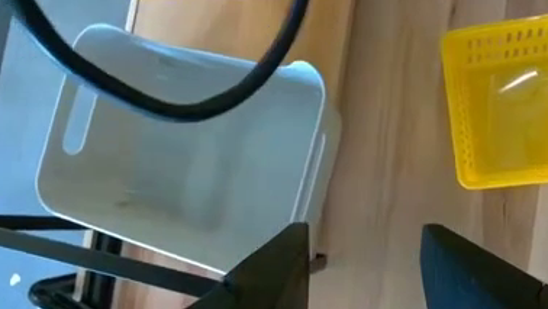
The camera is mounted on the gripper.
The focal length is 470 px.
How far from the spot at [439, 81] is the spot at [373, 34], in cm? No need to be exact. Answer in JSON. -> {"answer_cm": 7}
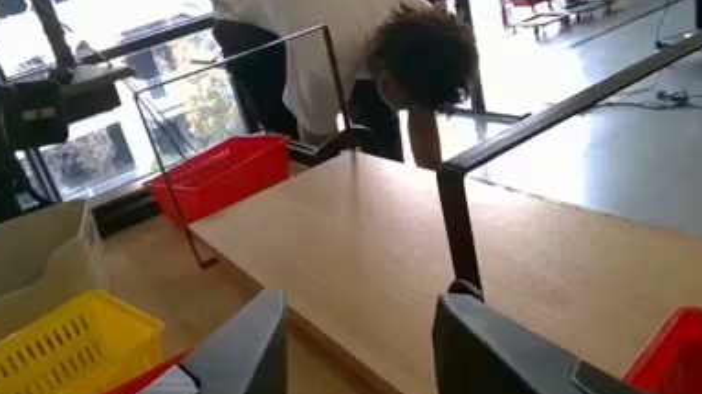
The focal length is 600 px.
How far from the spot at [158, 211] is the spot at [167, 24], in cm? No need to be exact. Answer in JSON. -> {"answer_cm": 334}
